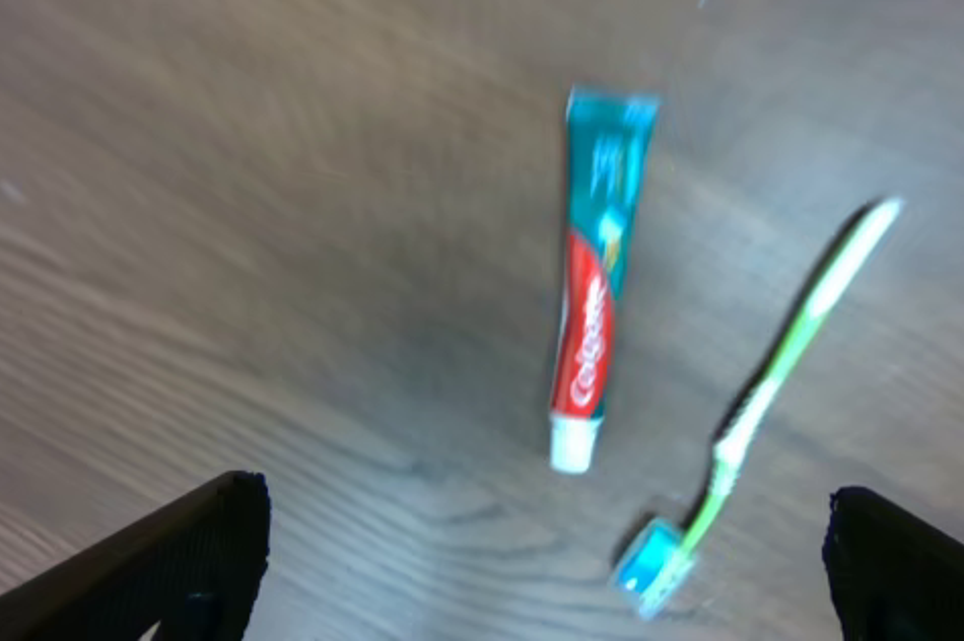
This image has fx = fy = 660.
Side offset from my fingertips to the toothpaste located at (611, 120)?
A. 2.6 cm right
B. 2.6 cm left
A

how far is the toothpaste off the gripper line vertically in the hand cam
1.6 cm up

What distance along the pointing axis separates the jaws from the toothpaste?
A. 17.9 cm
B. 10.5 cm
A

